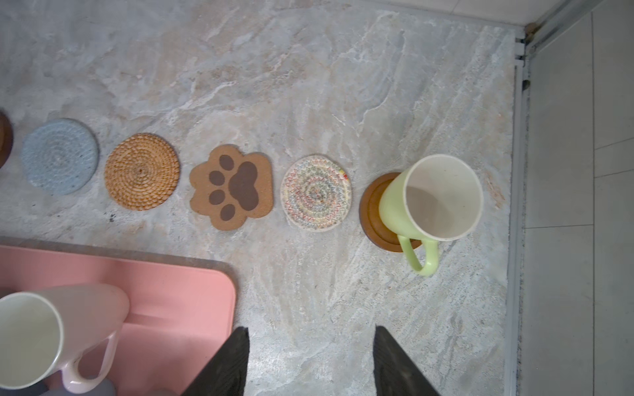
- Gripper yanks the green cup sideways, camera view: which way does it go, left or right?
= left
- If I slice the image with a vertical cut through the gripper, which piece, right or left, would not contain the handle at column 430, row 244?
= left
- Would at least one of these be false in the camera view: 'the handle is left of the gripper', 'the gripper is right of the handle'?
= yes
